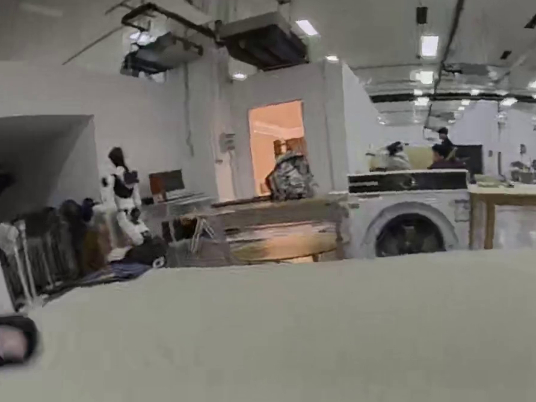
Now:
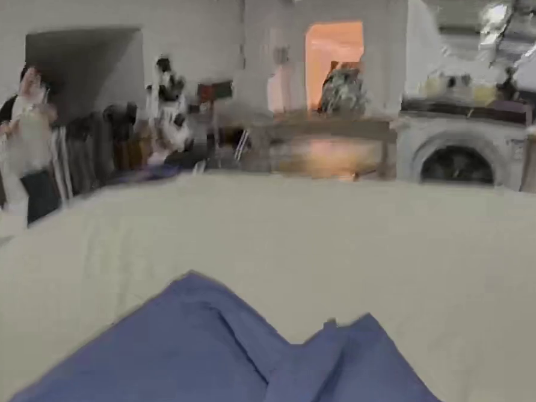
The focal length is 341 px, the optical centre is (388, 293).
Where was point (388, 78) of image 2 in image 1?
[331, 156]
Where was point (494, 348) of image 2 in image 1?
[468, 391]
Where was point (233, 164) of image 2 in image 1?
[191, 257]
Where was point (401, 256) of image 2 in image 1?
[372, 326]
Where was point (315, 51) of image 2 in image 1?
[259, 134]
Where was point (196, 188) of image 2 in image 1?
[167, 282]
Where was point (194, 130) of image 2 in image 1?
[150, 223]
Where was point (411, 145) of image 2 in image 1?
[363, 222]
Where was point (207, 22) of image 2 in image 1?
[155, 112]
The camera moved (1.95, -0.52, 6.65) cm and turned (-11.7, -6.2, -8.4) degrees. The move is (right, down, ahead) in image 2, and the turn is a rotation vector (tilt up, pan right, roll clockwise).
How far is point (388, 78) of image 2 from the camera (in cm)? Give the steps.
In image 1: (331, 156)
Lens distortion: too large to triangulate
Depth: about 548.1 cm
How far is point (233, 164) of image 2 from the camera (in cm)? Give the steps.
In image 1: (191, 257)
Lens distortion: too large to triangulate
Depth: about 420.1 cm
